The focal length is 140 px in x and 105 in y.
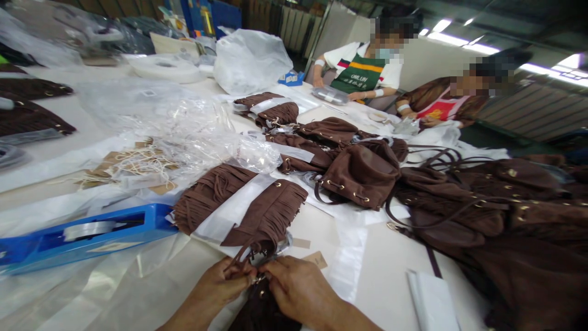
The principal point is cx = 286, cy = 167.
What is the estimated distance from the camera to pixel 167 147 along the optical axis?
316 mm

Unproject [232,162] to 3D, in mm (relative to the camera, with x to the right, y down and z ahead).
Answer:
(-127, -15, 338)

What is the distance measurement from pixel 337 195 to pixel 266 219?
27.2 cm

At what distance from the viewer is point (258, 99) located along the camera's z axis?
0.643 m

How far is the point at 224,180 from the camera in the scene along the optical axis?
0.314 m

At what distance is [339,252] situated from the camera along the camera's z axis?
0.362 metres

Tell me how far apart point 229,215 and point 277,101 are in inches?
25.37

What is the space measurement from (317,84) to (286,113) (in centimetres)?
80.2

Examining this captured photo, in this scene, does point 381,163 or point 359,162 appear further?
point 381,163

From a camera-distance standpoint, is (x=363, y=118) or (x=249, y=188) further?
(x=363, y=118)

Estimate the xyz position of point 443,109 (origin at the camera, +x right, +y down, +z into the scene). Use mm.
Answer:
(1245, -605, 1129)

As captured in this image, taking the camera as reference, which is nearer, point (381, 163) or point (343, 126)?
point (381, 163)

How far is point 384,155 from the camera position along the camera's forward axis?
20.44 inches

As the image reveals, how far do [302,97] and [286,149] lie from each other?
73.8 cm

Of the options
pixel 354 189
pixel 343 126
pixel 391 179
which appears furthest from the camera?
pixel 343 126

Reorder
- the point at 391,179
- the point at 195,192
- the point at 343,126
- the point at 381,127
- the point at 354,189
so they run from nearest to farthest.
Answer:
the point at 195,192 < the point at 354,189 < the point at 391,179 < the point at 343,126 < the point at 381,127

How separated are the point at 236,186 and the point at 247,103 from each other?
52.4 cm

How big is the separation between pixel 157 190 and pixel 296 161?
0.357 meters

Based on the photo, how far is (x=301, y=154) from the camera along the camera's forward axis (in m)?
0.465

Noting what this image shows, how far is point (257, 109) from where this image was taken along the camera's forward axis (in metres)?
0.606

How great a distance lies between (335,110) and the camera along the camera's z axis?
97.1cm

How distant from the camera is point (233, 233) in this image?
240 millimetres

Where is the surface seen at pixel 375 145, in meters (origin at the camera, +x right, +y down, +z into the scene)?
(0.341, -0.113, 0.549)
